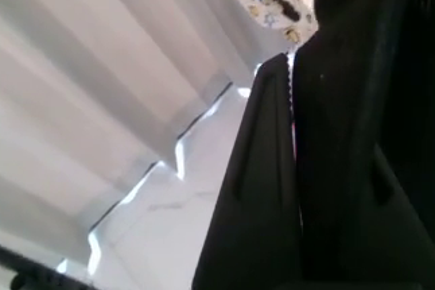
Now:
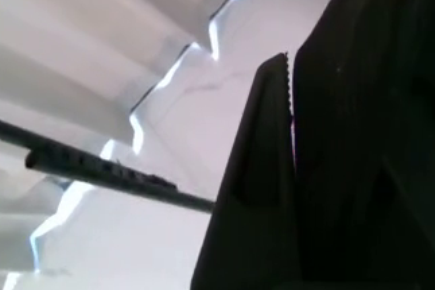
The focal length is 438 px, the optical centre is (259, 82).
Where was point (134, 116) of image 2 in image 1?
[93, 234]
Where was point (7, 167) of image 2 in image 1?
out of view
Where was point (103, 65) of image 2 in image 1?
[69, 181]
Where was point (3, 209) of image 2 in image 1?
out of view
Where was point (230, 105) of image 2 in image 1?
[193, 225]
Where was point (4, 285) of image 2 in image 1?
out of view
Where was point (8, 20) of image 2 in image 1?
out of view
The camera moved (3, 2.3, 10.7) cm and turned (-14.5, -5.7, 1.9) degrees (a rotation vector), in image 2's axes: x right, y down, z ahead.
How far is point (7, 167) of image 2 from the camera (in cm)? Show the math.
Same point in image 1: out of view, so can't triangulate
Depth: about 129.4 cm
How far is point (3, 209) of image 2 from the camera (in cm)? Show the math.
Same point in image 1: out of view, so can't triangulate
Depth: about 136.6 cm
